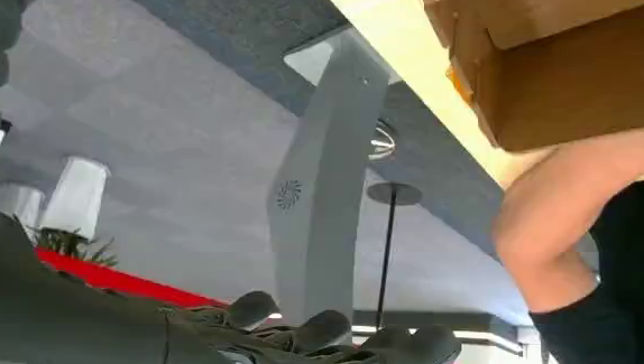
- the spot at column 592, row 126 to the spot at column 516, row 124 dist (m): 0.03
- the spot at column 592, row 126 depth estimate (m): 0.22
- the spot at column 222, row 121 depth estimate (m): 2.10
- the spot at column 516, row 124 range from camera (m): 0.24
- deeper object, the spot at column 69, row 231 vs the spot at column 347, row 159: spot at column 69, row 231
